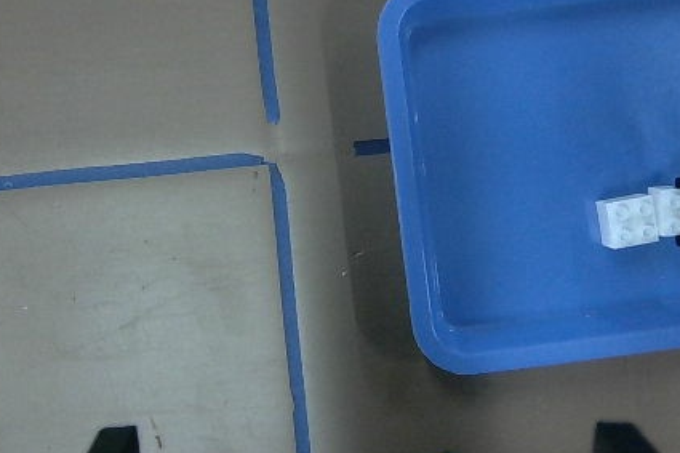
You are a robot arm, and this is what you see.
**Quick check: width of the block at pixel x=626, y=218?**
3.7 cm

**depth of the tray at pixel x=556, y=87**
52.2 cm

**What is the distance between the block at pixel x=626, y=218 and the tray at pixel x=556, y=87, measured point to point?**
10.2 cm

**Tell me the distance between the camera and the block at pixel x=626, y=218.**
50.5 cm

